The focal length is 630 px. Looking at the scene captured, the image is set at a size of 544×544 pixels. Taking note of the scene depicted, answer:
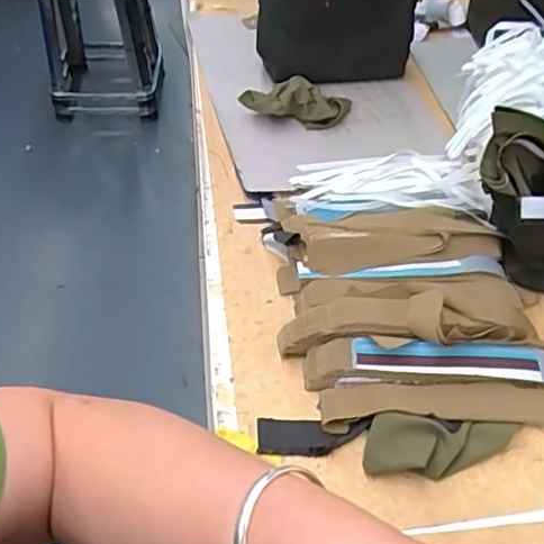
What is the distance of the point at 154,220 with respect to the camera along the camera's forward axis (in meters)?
1.97

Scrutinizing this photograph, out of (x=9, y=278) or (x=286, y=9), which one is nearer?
(x=286, y=9)

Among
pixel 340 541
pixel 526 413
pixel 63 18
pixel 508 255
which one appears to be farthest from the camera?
pixel 63 18

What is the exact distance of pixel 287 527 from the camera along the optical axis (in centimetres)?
24.5

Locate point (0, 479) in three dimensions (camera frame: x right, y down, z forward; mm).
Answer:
(-117, 90, 274)

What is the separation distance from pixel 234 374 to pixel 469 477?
270 millimetres

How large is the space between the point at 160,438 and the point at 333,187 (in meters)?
0.63

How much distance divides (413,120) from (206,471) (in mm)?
899

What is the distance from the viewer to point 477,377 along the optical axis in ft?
2.25

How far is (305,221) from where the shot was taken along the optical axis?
0.81m

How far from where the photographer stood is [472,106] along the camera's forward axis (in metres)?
0.87

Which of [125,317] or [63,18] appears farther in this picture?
[63,18]

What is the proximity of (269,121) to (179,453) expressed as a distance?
0.80 metres

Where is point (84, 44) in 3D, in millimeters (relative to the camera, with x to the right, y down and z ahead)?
(-696, -847, 2377)

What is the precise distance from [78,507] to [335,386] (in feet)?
1.38

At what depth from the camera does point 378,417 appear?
65.3cm

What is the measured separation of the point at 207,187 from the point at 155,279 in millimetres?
1014

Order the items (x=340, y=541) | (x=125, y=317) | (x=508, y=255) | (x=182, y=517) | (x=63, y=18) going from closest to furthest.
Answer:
(x=340, y=541) → (x=182, y=517) → (x=508, y=255) → (x=125, y=317) → (x=63, y=18)

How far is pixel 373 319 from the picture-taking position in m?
0.71

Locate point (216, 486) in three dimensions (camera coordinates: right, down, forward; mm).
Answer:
(-24, 93, 272)

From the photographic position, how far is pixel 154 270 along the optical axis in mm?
1902

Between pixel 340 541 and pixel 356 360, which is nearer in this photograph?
pixel 340 541

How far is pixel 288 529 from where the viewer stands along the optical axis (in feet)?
0.80
